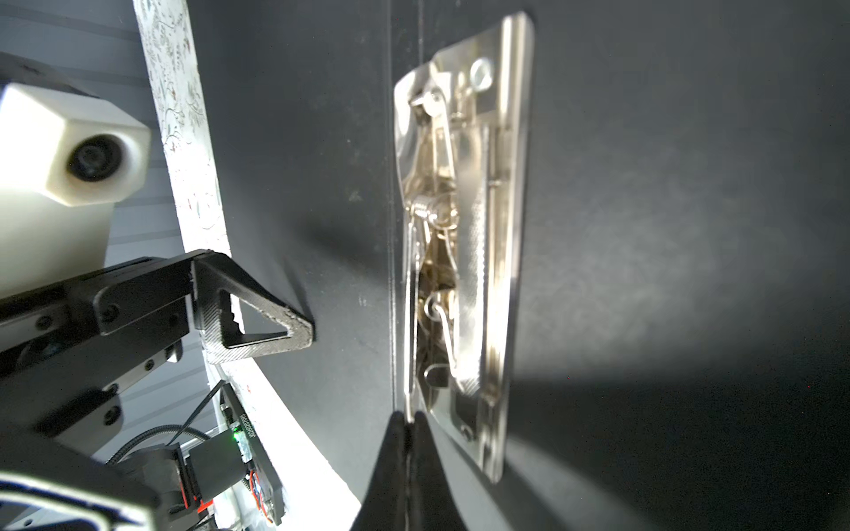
EE-frame vertical error the metal clip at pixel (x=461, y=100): 8.7 centimeters up
jaw tips to the metal clip forward along the approach axis: 1.8 centimeters
L/R of the metal clip w.r.t. gripper: Right
